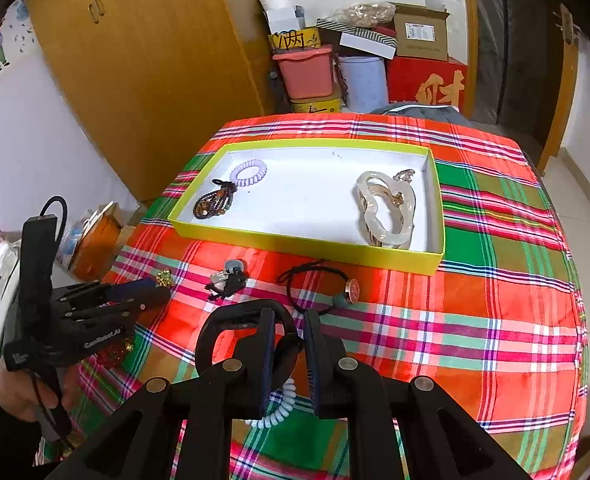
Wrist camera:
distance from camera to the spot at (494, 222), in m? The depth is 0.207m.
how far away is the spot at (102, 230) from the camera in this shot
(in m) Depth: 0.717m.
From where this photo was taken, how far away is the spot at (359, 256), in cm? About 20.0cm from the camera.
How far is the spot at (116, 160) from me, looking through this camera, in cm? Roughly 89.0cm from the viewpoint.
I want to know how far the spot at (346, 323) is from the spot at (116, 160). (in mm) That's roughly 1201mm.
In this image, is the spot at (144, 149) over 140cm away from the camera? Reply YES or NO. NO
